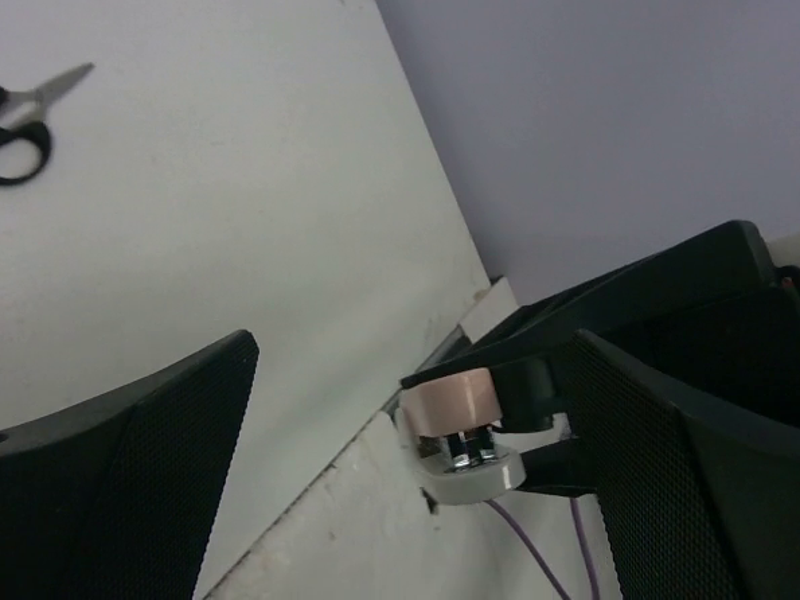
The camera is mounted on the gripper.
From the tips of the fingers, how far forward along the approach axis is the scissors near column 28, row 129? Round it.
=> Around 7in to go.
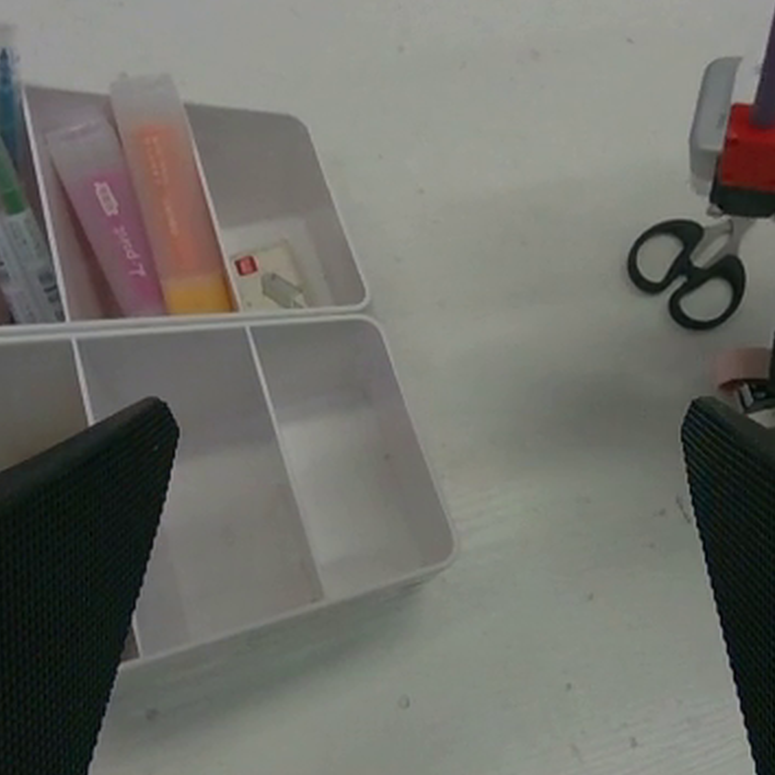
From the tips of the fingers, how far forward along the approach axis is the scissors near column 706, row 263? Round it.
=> Around 9in to go.
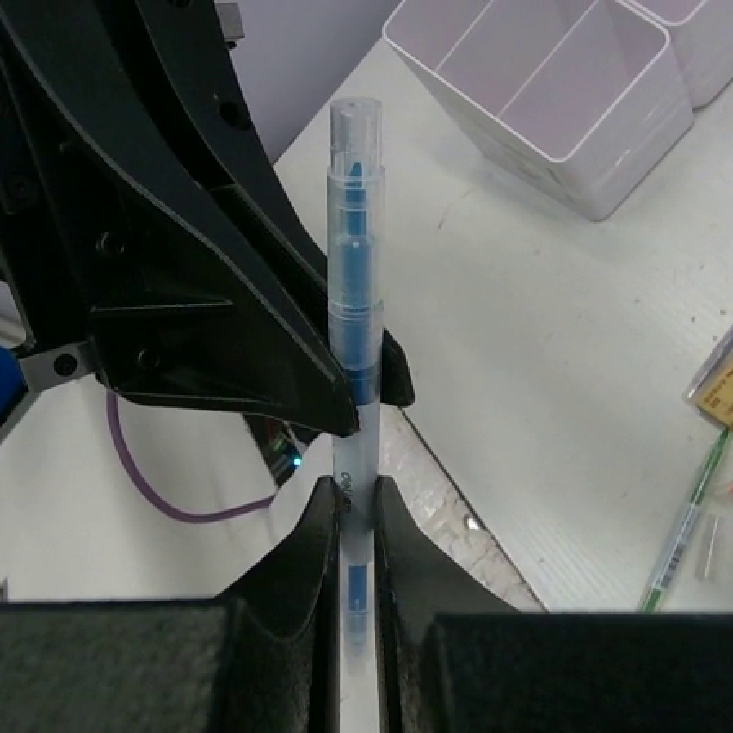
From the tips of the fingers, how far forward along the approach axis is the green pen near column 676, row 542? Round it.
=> Around 3in to go.
